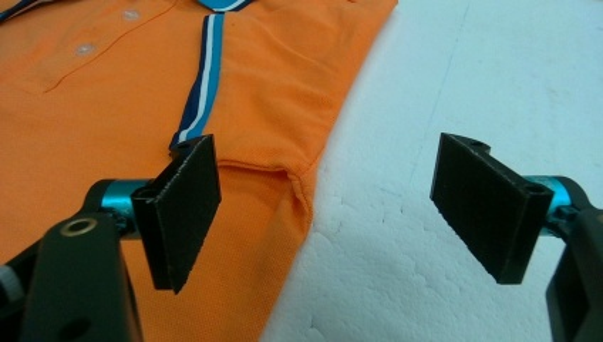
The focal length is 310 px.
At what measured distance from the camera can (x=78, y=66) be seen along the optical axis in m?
0.214

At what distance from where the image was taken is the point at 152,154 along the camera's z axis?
6.60 inches

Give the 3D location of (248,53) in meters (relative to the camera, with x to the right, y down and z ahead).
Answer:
(-0.037, -0.081, 0.215)

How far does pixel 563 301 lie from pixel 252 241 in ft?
0.343

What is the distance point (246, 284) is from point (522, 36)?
0.833ft

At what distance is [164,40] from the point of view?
23.5 cm

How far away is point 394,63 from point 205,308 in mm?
186

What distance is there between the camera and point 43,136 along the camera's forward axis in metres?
0.177

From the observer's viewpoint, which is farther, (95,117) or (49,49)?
(49,49)

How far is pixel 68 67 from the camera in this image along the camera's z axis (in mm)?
213

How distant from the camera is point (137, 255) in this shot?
0.124 metres

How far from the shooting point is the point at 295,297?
0.123 m

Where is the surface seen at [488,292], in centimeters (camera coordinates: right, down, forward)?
(7.4, 4.8, 12.1)

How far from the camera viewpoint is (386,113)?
182mm

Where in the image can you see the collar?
(223, 4)

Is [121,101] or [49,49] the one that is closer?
[121,101]

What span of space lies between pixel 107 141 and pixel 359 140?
0.465 ft

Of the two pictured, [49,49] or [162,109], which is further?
[49,49]
